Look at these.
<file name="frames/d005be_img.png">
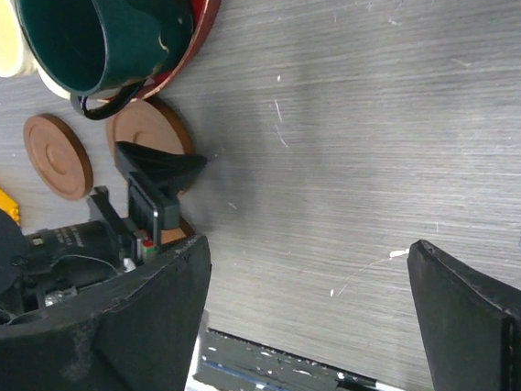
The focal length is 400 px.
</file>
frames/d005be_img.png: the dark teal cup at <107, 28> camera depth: 239 millimetres
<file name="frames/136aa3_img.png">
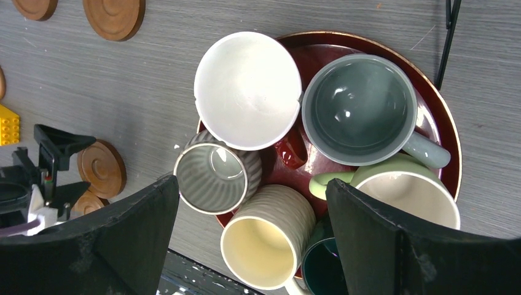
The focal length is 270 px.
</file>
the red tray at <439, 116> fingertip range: 218 millimetres
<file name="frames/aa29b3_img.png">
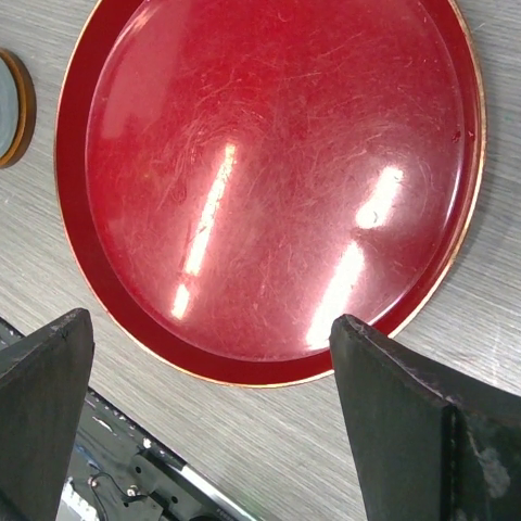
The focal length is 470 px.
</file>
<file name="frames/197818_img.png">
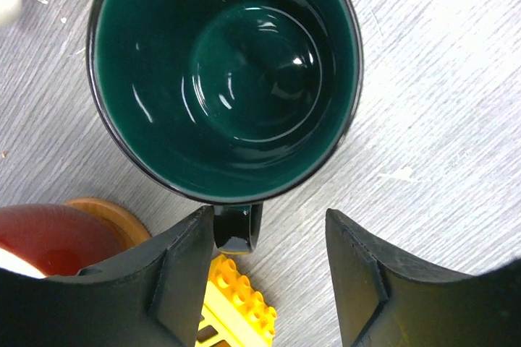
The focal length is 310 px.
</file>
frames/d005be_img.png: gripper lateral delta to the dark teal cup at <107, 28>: 124 millimetres left
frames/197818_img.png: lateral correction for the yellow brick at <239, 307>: left
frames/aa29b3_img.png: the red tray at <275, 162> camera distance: 310 millimetres
